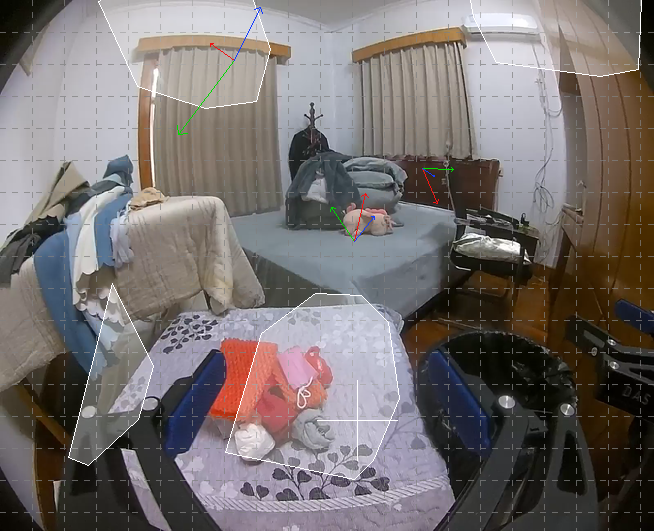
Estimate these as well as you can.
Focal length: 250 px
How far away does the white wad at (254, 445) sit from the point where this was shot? 0.260 m.
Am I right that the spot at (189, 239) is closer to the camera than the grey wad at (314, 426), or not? No.
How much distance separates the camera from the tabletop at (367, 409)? 0.354 m.
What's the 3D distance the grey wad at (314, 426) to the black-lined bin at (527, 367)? 0.481 m.
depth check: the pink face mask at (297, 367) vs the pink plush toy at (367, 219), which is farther The pink plush toy.
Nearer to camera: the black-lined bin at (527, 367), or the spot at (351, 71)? The black-lined bin at (527, 367).
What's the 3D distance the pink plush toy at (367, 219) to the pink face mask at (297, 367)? 1.205 m.
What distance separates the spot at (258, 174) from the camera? 2.623 m.
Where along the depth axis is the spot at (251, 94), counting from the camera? 2.164 m.
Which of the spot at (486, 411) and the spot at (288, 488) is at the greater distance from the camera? The spot at (288, 488).
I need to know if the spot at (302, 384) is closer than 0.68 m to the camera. Yes.
